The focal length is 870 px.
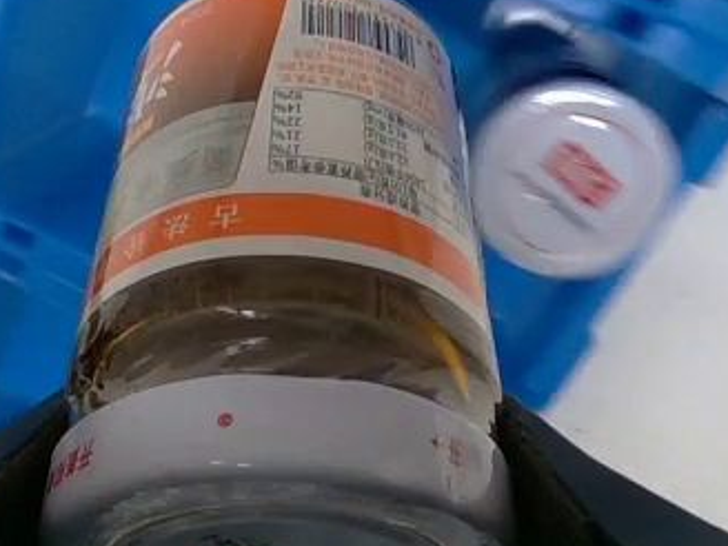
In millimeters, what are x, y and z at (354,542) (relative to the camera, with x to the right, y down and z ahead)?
(-1, 31, 99)

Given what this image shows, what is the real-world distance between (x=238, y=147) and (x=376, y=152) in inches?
0.75

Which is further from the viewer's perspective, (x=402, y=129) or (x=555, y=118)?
(x=555, y=118)

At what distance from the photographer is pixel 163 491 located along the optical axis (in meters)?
0.090

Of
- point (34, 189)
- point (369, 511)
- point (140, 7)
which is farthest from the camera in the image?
point (140, 7)

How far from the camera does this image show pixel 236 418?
91 mm

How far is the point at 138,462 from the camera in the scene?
0.091 m

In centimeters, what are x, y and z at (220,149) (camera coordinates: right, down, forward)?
(-2.0, -1.7, 11.9)

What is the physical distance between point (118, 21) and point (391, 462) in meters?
0.303

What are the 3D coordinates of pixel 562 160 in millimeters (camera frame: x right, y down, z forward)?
(60, -34, 266)

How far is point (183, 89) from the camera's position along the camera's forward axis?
13.3cm

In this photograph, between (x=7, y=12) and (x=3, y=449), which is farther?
(x=7, y=12)

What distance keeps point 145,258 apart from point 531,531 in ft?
0.193

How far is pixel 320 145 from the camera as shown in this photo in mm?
119

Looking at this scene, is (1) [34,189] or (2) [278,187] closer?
(2) [278,187]

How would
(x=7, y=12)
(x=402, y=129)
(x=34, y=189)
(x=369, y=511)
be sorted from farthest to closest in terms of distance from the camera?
(x=34, y=189)
(x=7, y=12)
(x=402, y=129)
(x=369, y=511)

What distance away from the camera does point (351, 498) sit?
3.58 inches

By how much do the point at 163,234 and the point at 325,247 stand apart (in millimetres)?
22

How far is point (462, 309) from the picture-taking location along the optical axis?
11.6cm

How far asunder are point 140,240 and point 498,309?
28.7 centimetres

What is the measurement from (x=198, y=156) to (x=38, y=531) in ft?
0.174

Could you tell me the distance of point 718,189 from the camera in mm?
363

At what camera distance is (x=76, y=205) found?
0.300m
